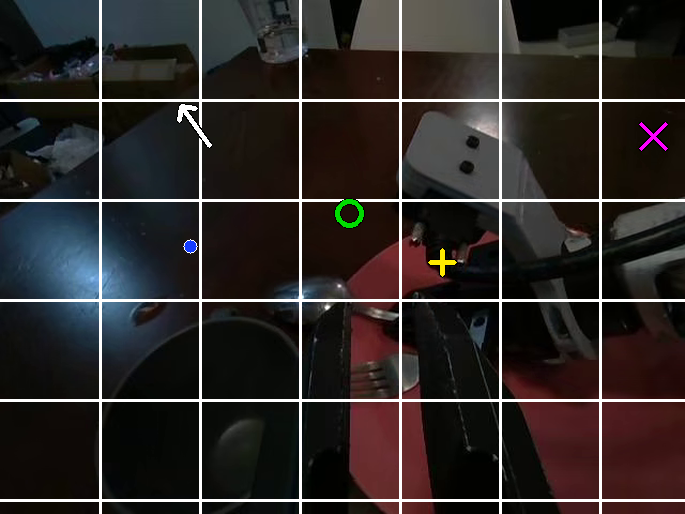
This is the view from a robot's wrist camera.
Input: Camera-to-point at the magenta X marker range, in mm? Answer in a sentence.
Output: The camera is 416 millimetres from the point at the magenta X marker.
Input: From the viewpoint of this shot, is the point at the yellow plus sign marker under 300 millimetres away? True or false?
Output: True.
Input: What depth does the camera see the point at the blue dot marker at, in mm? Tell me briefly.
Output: About 407 millimetres from the camera.
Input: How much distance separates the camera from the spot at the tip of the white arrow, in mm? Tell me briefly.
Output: 653 millimetres or so.
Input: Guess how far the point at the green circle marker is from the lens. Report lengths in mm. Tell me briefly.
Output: Depth: 409 millimetres.
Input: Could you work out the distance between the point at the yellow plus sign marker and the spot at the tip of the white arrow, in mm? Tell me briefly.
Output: Approximately 598 millimetres.
